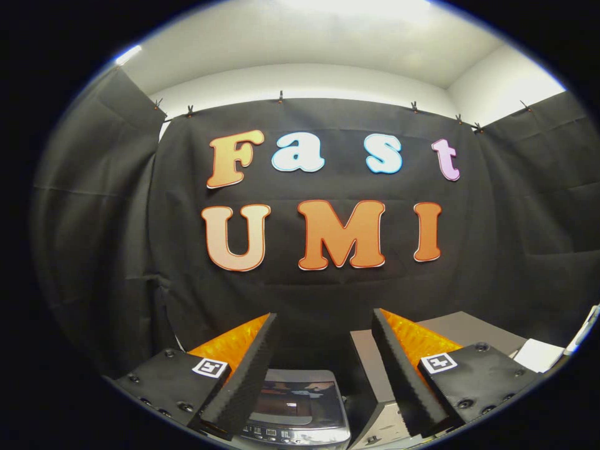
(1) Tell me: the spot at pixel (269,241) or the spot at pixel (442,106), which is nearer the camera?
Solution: the spot at pixel (269,241)
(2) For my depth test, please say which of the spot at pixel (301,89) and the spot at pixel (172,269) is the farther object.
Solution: the spot at pixel (301,89)
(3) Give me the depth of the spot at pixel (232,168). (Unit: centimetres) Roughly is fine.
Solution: approximately 93 cm
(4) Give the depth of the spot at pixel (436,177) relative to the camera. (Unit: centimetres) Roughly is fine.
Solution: approximately 88 cm
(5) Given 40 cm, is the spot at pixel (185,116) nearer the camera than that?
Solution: nope
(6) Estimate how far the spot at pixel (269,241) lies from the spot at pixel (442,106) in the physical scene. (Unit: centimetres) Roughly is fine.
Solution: approximately 210 cm
